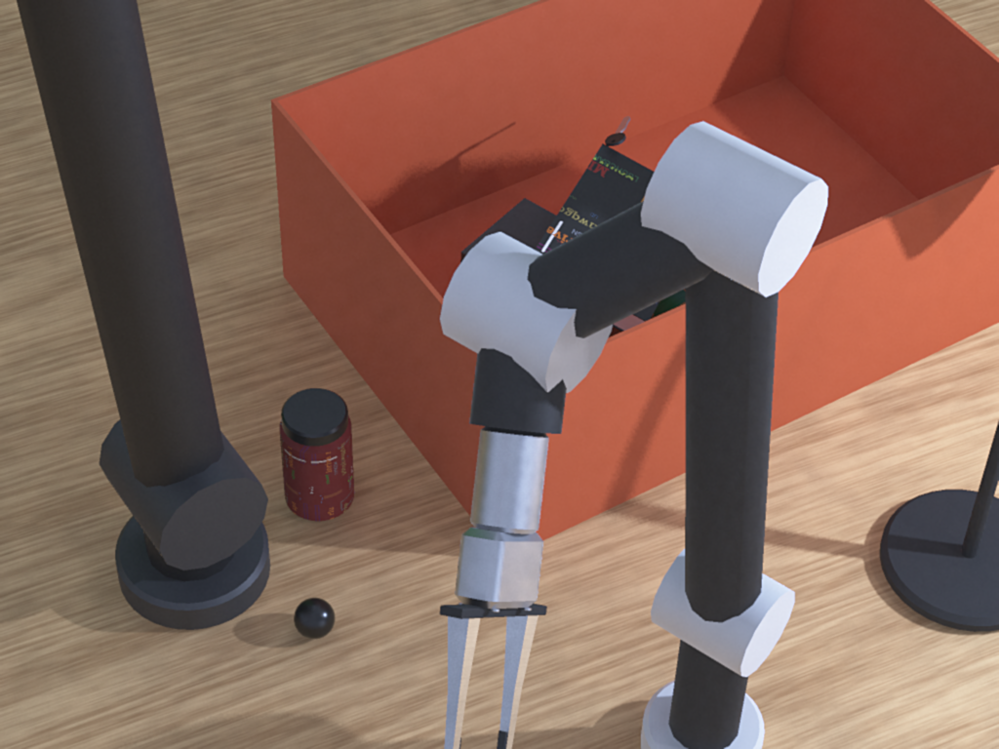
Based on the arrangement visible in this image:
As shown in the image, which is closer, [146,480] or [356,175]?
[146,480]

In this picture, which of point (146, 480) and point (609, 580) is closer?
point (146, 480)

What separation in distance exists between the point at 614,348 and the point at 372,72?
39.6 centimetres

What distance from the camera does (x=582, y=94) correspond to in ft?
7.071

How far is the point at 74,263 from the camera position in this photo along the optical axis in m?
2.102

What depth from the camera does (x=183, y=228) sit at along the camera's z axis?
7.017 ft

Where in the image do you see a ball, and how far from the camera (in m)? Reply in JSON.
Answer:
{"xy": [314, 618], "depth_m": 1.785}

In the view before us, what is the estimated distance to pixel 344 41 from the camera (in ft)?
7.680

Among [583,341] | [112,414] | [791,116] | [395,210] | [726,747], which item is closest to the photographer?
[583,341]

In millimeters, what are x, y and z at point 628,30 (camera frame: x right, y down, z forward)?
(126, -335, 2131)

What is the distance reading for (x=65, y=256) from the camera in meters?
2.109

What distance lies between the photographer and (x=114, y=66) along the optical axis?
1.395 metres

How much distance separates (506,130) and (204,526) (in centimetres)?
58.7

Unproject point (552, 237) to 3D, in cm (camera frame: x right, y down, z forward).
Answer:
(4.7, -12.1, 192.6)

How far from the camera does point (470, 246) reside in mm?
2002

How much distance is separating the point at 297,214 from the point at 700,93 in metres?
0.495

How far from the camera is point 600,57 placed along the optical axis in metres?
2.133

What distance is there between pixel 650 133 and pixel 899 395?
1.365 feet
